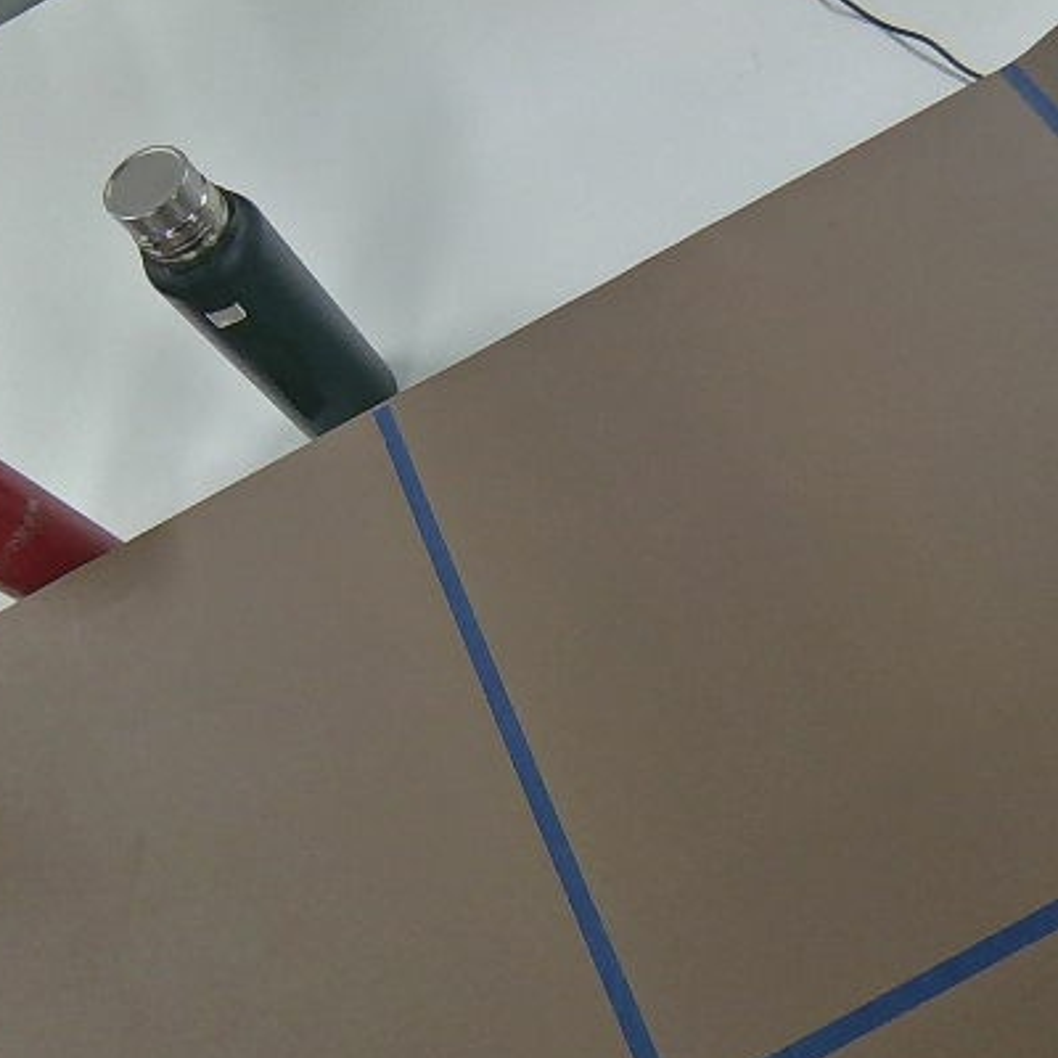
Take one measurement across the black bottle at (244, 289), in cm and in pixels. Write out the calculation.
Physical size ≈ 6.5 cm
Edge pixels: (198, 327), (290, 252)
Size in the image = sqrt((290 - 198)^2 + (327 - 252)^2) = 119 px
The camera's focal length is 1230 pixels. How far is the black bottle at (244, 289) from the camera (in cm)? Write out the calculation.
Depth = focal length * physical size / size in the image = 1230 * 6.5 / 119 = 67.2 cm
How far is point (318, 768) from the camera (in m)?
0.601
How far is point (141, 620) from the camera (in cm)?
66.2
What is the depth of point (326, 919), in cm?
56.7
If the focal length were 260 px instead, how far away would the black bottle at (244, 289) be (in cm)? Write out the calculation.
Depth = focal length * physical size / size in the image = 260 * 6.5 / 119 = 14.2 cm
